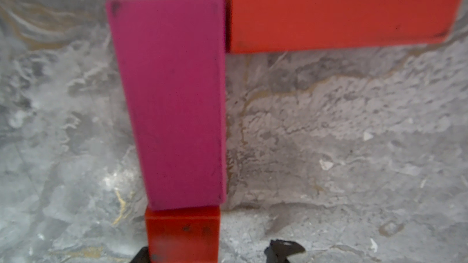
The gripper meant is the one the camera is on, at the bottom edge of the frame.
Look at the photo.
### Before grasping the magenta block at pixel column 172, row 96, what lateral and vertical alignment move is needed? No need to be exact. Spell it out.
Left eleven millimetres, then up seventy-five millimetres

